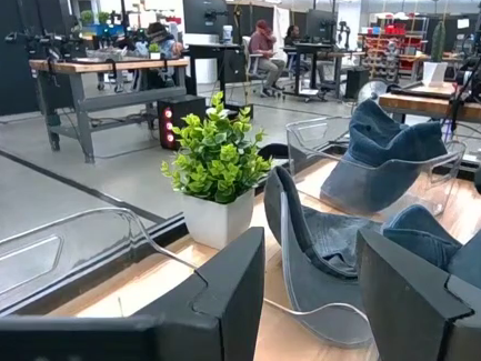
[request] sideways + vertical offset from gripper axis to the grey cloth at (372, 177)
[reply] Right 11.9 cm; down 11.7 cm
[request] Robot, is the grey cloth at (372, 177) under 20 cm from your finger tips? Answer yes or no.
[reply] No
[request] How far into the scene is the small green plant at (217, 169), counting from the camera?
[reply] 39.0 cm
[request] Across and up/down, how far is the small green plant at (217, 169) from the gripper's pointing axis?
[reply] Left 8.4 cm; down 6.3 cm
